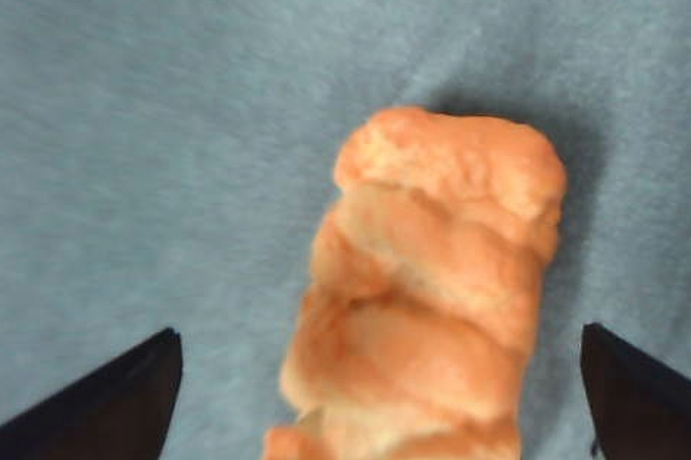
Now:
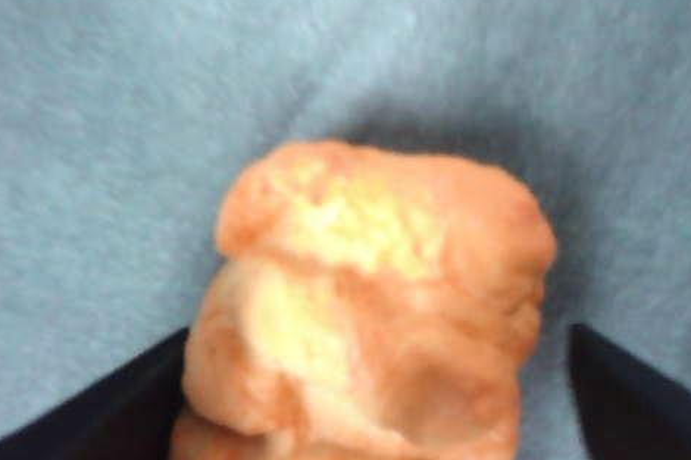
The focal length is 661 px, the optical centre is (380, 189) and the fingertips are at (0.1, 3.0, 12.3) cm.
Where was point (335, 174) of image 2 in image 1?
[414, 125]
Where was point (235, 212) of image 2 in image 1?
[348, 157]
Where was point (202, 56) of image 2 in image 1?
[328, 61]
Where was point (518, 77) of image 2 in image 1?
[559, 73]
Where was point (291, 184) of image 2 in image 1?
[384, 133]
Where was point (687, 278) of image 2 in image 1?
out of view
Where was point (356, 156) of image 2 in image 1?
[428, 116]
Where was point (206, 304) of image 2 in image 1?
[327, 221]
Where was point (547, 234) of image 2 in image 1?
[564, 171]
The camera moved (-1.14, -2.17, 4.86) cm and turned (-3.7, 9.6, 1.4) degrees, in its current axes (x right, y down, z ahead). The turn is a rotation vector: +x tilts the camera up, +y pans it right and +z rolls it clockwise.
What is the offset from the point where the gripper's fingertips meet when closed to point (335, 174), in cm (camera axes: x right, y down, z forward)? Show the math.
Match in image 1: (414, 125)
Lens distortion: small
Without the rotation = (414, 125) rotated by (3.7, -9.6, -1.4) degrees = (301, 82)
Shift in y = 82 - 174 = -92 px
Pixels from centre = 82 - 189 = -107 px
Depth = (focal length · move down - pixels from centre · move ahead) / shift = (661 · (-2.17) - (-107) · 4.86) / (-92) = (-1434.37 - (-520.02)) / (-92) = -914.35 / (-92) = 9.9 cm
Right of the camera = (x - centre x) · depth / focal length = (335 - 380) · 9.9 / 661 = -0.7 cm
Down from the camera = (y - centre y) · depth / focal length = (174 - 189) · 9.9 / 661 = -0.2 cm
From the fingertips = (right, down, depth) - fingertips = (-0.7, -0.2, 9.9) - (0.1, 3.0, 12.3) = (-0.8, -3.2, -2.4) cm
Is that point where the fingertips would close? no
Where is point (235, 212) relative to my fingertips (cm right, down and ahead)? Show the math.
Match in image 1: (348, 157)
Lens distortion: small
Without the rotation = (348, 157) rotated by (3.7, -9.6, -1.4) degrees = (233, 115)
Shift in y = 115 - 212 = -97 px
Pixels from centre = 115 - 189 = -74 px
Depth = (focal length · move down - pixels from centre · move ahead) / shift = (661 · (-2.17) - (-74) · 4.86) / (-97) = (-1434.37 - (-359.64)) / (-97) = -1074.73 / (-97) = 11.1 cm
Right of the camera = (x - centre x) · depth / focal length = (235 - 380) · 11.1 / 661 = -2.4 cm
Down from the camera = (y - centre y) · depth / focal length = (212 - 189) · 11.1 / 661 = 0.4 cm
From the fingertips = (right, down, depth) - fingertips = (-2.4, 0.4, 11.1) - (0.1, 3.0, 12.3) = (-2.5, -2.6, -1.2) cm
Is that point where the fingertips would close? no
